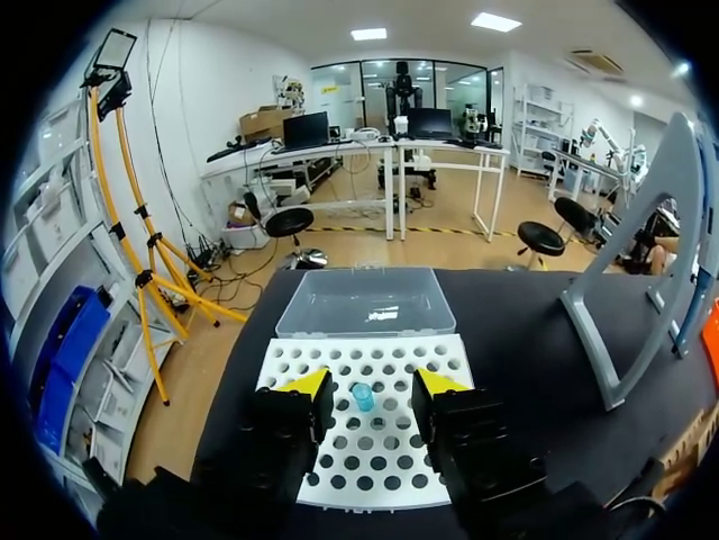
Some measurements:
more distant: the spot at pixel x=325, y=107 or the spot at pixel x=529, y=219 - The spot at pixel x=325, y=107
range to the spot at pixel x=455, y=254 - 1.6 m
viewer distance to the spot at pixel x=212, y=288 - 1.5 m
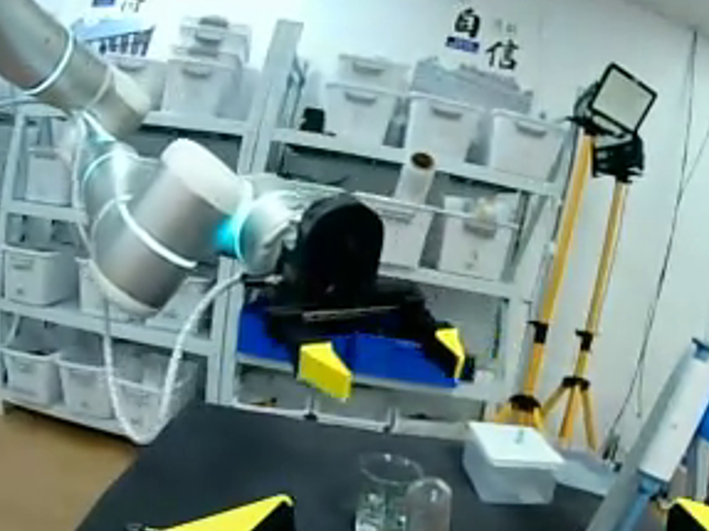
range to the spot at pixel x=398, y=413 - 2.2 m
viewer distance to the spot at pixel x=534, y=20 - 2.3 m
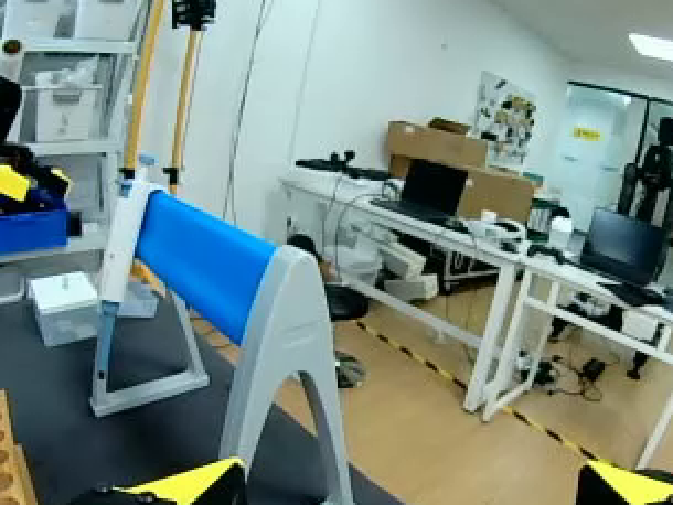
range to the spot at pixel x=488, y=38 - 3.9 m
viewer distance to the spot at pixel x=360, y=208 - 2.2 m
